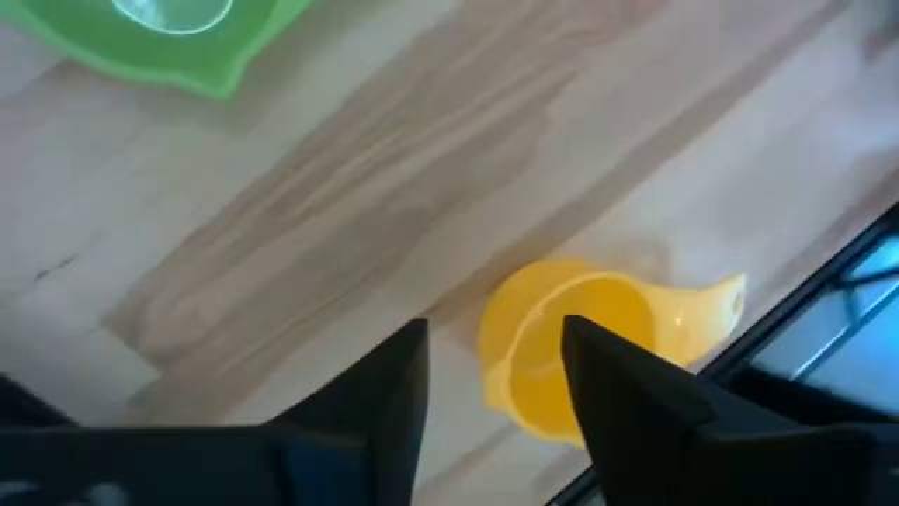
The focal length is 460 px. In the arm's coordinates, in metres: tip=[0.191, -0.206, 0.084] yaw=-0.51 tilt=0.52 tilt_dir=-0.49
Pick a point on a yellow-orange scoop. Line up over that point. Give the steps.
Yellow-orange scoop: pixel (611, 305)
Going straight down, the gripper lands at: (381, 250)
Error right in the image ~ 0.084 m
Error up in the image ~ -0.027 m
Image right, in the arm's axes = (cos(yaw), sin(yaw)) = (cos(-0.51), sin(-0.51)) = (0.873, -0.488)
Image up, in the arm's axes = (-sin(yaw), cos(yaw)) = (0.488, 0.873)
Move = error right * image right + error up * image up = 0.084 * (0.873, -0.488) + (-0.027) * (0.488, 0.873) = (0.060, -0.065) m
Target = tip + move = (0.191, -0.206) + (0.060, -0.065) = (0.251, -0.271) m
Length of the move = sqrt(0.060**2 + (-0.065)**2) = 0.088 m
Lined up before the move (within 0.02 m)? 0.088 >= 0.02, so no
